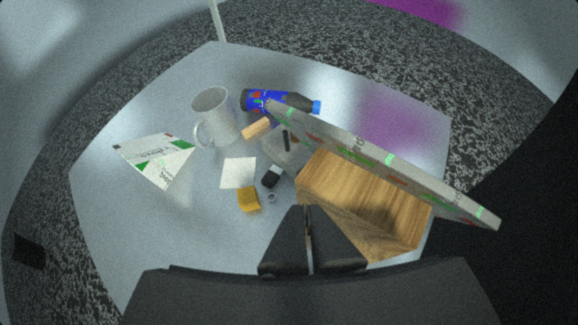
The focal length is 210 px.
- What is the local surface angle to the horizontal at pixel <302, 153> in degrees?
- 0°
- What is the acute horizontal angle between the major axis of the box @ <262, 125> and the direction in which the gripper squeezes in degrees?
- 37°
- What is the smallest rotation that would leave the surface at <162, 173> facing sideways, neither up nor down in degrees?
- 0°
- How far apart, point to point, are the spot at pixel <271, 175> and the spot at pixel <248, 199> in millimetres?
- 62 mm
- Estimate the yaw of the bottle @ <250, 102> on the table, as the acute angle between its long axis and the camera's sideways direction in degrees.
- 15°
